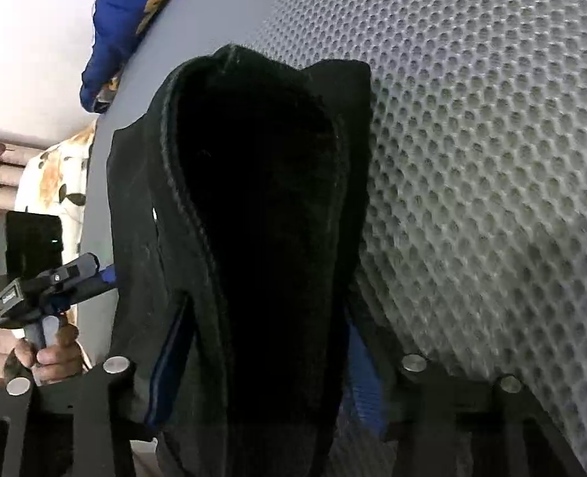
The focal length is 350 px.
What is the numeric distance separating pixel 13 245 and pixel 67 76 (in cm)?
66.5

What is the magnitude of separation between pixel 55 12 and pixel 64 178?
1.413ft

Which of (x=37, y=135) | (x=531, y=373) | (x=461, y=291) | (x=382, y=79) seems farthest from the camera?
(x=37, y=135)

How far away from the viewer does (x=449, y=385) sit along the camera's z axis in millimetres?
72

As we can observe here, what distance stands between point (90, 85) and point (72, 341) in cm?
55.3

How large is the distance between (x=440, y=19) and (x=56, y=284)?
13.02 inches

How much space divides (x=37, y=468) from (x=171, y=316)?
0.059m

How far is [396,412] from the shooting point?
69 mm

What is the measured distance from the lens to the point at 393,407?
7.0 cm

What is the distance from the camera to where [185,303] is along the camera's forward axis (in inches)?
4.00

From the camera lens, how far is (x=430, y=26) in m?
0.107

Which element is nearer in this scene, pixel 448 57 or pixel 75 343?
pixel 448 57

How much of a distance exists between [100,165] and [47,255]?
35.9cm

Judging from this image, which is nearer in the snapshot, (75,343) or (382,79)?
(382,79)

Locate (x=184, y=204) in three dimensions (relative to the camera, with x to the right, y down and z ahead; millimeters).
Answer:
(-32, -10, 100)

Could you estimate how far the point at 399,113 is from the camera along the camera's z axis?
121mm

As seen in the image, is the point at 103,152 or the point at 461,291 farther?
the point at 103,152

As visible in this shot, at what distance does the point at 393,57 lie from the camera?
122 mm

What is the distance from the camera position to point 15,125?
0.865 m

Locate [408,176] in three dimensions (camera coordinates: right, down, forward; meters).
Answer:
(0.041, -0.021, 0.117)

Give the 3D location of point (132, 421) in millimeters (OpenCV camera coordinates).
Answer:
(-34, 42, 63)

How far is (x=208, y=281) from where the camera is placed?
0.325ft

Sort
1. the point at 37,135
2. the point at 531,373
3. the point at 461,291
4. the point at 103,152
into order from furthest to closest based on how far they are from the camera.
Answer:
the point at 37,135 → the point at 103,152 → the point at 461,291 → the point at 531,373
